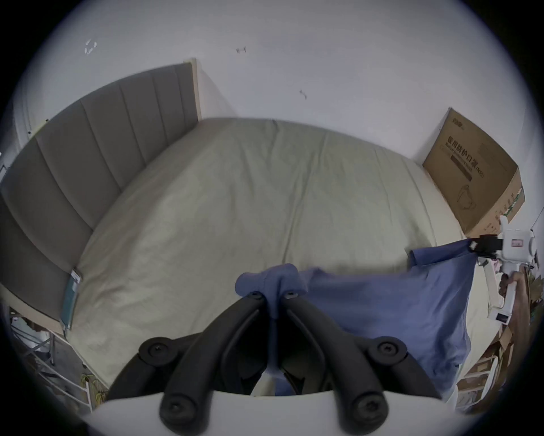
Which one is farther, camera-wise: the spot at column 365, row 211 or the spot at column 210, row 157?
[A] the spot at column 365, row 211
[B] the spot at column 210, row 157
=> [B]
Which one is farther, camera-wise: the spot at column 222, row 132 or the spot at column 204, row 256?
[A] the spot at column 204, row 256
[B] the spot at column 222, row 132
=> [B]
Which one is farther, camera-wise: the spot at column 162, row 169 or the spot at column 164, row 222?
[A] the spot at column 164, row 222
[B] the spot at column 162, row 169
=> [B]
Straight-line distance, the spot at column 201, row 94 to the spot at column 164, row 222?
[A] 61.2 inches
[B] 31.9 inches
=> [B]
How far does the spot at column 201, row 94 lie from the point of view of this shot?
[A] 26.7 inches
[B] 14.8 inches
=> [A]
